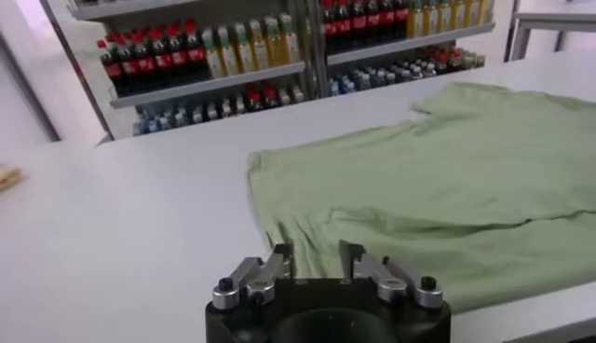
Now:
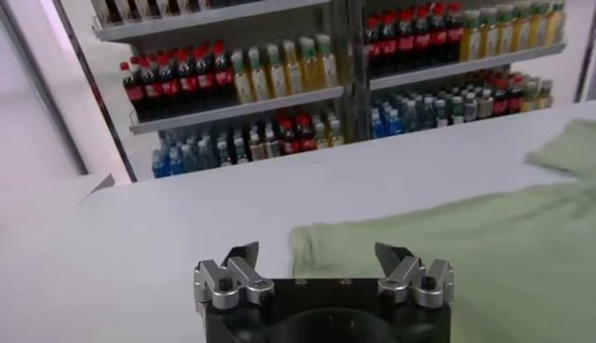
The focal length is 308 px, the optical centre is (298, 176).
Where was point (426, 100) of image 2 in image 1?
[379, 73]
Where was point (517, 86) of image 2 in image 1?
[456, 60]
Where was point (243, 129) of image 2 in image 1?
[216, 102]
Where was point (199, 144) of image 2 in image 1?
[176, 116]
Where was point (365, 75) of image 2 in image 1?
[323, 52]
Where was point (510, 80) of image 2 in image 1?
[451, 55]
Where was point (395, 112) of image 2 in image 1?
[352, 84]
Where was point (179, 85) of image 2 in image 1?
[154, 61]
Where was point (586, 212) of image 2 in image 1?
[426, 133]
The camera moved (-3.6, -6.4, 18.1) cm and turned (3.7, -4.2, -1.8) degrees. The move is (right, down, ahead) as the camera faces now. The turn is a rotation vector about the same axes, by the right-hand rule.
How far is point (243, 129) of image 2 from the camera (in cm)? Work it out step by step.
In image 1: (216, 102)
Lens distortion: small
Corrected for the turn = (216, 102) rotated by (-3.7, 4.2, 1.8) degrees = (243, 122)
Shift in y = 122 - 129 = -7 px, too small to triangulate
Depth: about 152.1 cm
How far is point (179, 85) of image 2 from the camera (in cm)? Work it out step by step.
In image 1: (154, 61)
Lens distortion: small
Corrected for the turn = (154, 61) rotated by (-3.7, 4.2, 1.8) degrees = (187, 82)
Shift in x = 187 - 179 = 8 px, too small to triangulate
Depth: about 123.3 cm
